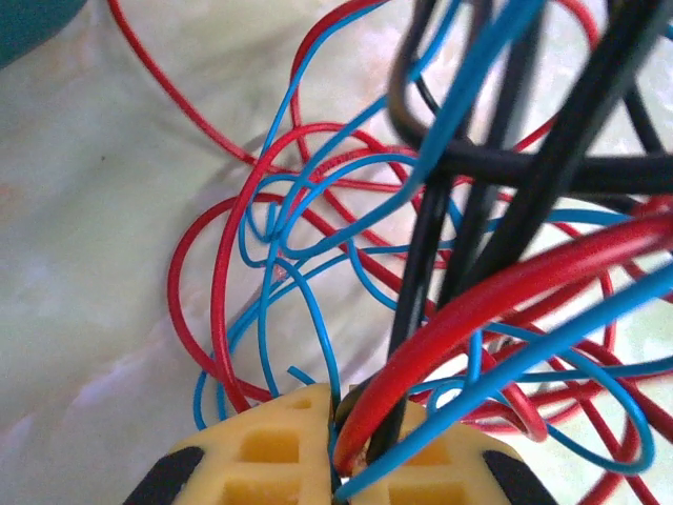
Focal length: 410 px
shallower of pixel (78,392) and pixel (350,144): pixel (78,392)
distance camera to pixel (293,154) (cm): 14.3
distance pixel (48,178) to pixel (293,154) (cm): 7.3
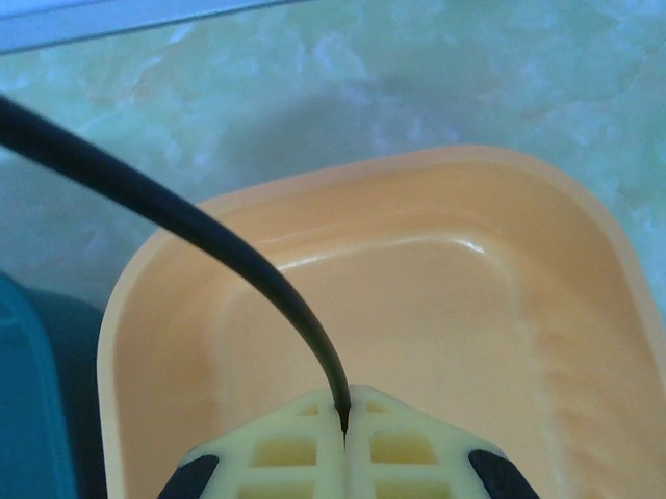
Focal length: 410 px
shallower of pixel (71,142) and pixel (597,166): pixel (71,142)
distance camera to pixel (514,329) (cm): 17.0
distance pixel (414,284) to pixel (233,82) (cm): 13.6
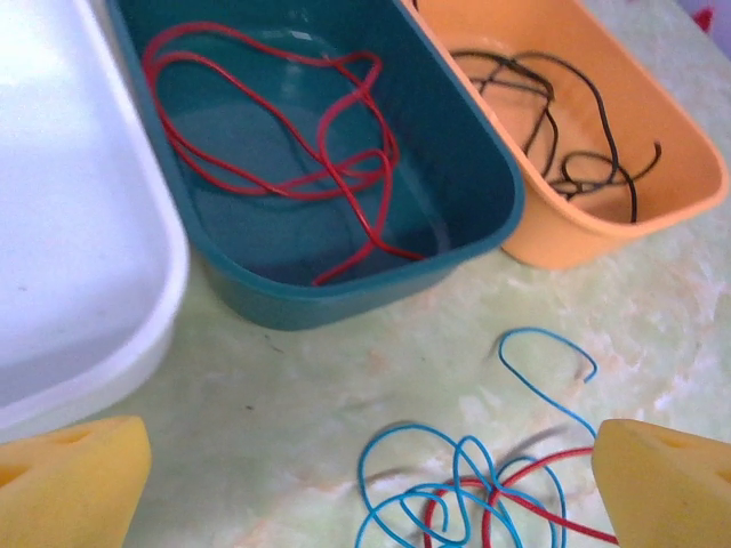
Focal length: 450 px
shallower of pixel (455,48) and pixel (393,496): pixel (393,496)
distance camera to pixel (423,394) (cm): 22.7
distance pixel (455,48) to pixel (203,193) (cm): 25.6
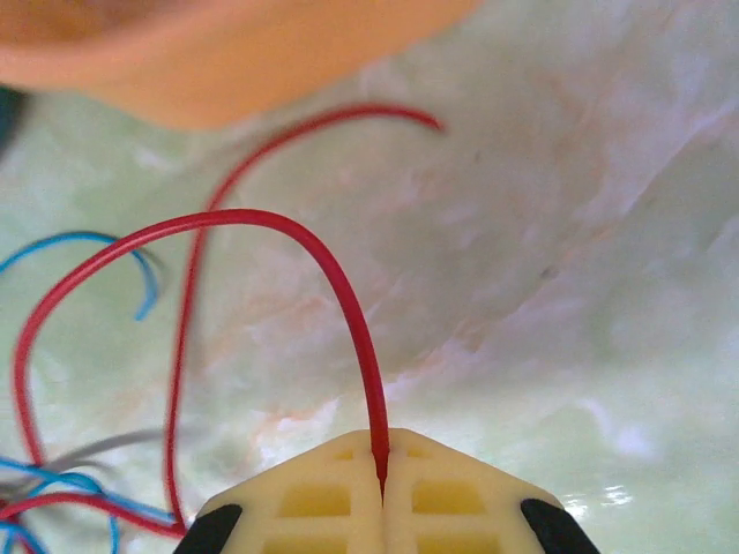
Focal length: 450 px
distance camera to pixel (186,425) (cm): 14.7
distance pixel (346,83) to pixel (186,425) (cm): 12.3
